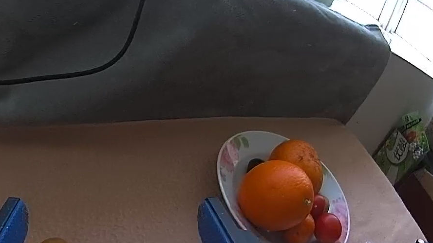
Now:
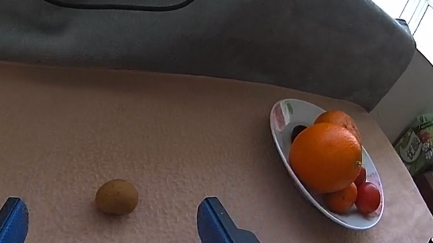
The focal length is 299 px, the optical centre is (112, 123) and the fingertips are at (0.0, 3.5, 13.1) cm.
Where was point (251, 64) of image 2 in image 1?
[199, 101]
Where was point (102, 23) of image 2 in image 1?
[38, 86]
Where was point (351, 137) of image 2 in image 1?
[299, 175]
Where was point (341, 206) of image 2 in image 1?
[297, 241]
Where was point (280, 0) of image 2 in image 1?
[222, 36]
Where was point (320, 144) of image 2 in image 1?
[264, 186]
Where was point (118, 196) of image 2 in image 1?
out of view
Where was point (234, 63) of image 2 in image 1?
[180, 103]
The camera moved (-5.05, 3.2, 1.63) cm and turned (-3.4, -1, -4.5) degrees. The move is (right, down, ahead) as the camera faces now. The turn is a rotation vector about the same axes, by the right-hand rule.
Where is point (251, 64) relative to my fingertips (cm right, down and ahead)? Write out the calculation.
In image 1: (199, 101)
Lens distortion: too large to triangulate
Depth by eye ≈ 31.5 cm
Right of the camera ≈ 16.0 cm
Down from the camera ≈ -6.8 cm
Offset = (right, down, depth) − fingertips = (16.0, -6.8, 31.5) − (0.0, 3.5, 13.1) = (16.0, -10.3, 18.4) cm
Between the fingers? no
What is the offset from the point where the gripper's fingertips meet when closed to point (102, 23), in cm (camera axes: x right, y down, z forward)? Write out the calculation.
In image 1: (38, 86)
Lens distortion: small
Without the rotation = (38, 86) rotated by (3.4, 1, 4.5) degrees = (47, 62)
Disparity in x = 47 − 102 = -55 px
Pixels from centre = 47 − 112 = -65 px
Depth = (focal length × move right − pixels from centre × move ahead) / disparity = (299 × (-5.05) − (-65) × 1.63) / (-55) = (-1509.95 − (-105.95)) / (-55) = -1404 / (-55) = 25.5 cm
Right of the camera ≈ -0.9 cm
Down from the camera ≈ -9.0 cm
Offset = (right, down, depth) − fingertips = (-0.9, -9.0, 25.5) − (0.0, 3.5, 13.1) = (-0.9, -12.5, 12.4) cm
Between the fingers? no
